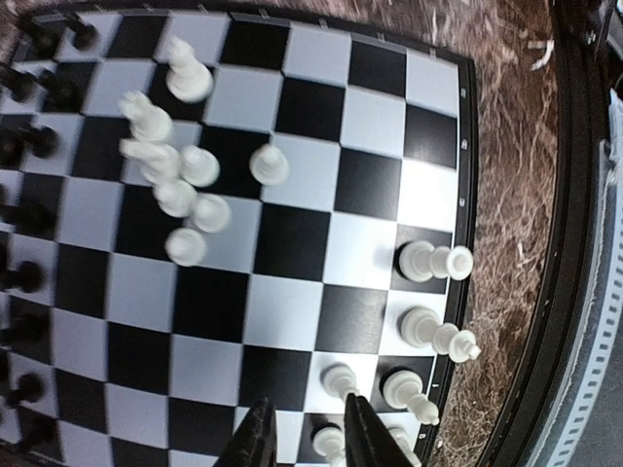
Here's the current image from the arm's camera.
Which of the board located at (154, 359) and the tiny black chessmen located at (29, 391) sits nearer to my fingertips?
board
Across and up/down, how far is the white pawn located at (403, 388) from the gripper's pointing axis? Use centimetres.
right by 4.4, down by 3.4
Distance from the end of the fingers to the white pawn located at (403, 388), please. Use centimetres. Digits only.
6.6
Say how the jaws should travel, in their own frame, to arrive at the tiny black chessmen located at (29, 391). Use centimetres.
left by 14.0, down by 3.2, forward by 1.0
